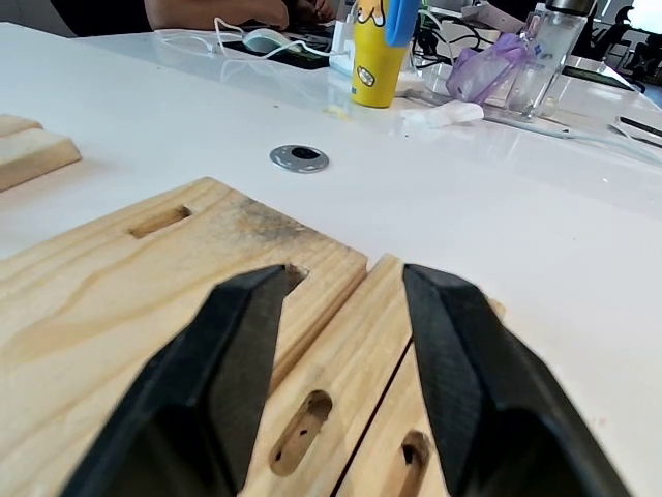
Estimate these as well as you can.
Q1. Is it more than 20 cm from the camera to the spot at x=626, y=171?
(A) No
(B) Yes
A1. B

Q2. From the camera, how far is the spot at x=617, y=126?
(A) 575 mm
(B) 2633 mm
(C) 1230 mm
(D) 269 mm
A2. A

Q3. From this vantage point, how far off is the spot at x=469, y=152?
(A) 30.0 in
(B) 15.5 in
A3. B

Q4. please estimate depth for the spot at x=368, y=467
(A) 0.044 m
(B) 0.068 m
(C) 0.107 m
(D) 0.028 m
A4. C

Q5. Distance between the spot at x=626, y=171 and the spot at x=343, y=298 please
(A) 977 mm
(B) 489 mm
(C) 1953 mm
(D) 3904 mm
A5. B

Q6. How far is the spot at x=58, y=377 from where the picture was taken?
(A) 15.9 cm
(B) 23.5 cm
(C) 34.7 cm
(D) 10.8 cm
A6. D

